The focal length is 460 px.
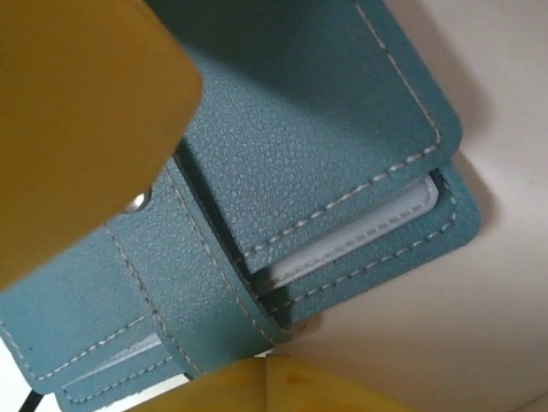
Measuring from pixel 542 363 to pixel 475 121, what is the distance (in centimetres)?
4.3

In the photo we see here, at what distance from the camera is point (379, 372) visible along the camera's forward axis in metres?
0.087

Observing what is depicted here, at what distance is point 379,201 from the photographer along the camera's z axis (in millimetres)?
76

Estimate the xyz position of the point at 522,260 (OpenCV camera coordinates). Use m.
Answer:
(0.042, 0.009, 0.078)

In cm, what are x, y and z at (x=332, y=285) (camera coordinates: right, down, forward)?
(1.1, 1.5, 8.6)

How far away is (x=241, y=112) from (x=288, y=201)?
17 millimetres

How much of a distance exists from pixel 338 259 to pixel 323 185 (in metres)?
0.016

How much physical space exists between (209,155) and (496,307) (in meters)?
0.057

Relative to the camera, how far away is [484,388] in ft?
0.267

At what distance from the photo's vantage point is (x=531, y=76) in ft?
0.251

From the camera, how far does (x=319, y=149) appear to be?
3.00 inches

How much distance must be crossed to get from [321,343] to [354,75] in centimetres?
5.1

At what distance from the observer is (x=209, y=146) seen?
0.081 metres

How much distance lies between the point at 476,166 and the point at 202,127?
1.90 inches

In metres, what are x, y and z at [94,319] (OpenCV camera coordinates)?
(-0.039, 0.025, 0.097)

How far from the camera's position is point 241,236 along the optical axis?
0.272 ft

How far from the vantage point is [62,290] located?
0.323 ft

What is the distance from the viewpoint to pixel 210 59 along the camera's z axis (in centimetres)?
7.9
